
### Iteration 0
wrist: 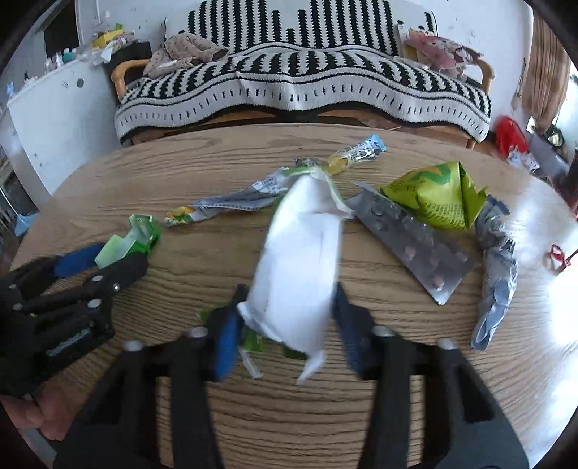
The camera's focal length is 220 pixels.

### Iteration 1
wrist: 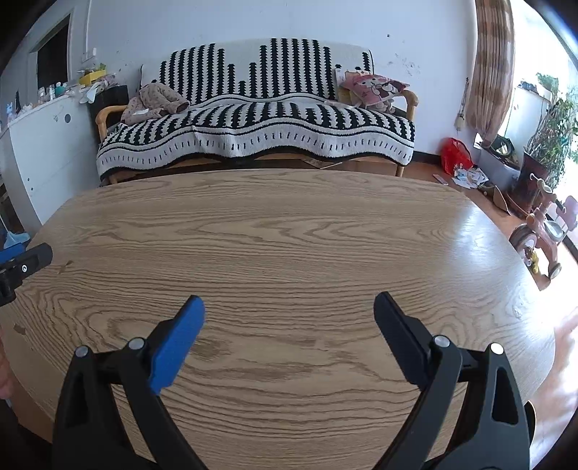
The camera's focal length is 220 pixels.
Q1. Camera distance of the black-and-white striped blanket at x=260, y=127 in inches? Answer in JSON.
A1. {"answer_in": 32.5}

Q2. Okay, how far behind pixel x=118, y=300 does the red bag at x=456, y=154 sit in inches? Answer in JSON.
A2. {"answer_in": 52.9}

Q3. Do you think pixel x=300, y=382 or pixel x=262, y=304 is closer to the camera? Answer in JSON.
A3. {"answer": "pixel x=300, y=382"}

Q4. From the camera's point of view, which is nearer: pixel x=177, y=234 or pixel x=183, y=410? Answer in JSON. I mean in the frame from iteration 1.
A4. {"answer": "pixel x=183, y=410"}

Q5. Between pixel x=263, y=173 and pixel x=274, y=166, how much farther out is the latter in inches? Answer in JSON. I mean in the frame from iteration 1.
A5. {"answer_in": 21.5}

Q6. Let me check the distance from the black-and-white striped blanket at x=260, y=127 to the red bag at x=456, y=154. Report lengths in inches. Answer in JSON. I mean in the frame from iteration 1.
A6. {"answer_in": 73.6}

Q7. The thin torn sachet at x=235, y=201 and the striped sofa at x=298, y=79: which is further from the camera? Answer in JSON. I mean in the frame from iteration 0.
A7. {"answer": "striped sofa"}

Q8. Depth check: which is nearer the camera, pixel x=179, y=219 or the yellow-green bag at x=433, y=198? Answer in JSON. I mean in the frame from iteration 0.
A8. {"answer": "yellow-green bag at x=433, y=198"}

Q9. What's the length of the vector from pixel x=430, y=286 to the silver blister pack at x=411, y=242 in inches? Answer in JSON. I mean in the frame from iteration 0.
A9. {"answer_in": 1.4}

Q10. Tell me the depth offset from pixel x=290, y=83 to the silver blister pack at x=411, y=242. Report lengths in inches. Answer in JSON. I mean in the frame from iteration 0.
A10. {"answer_in": -17.3}

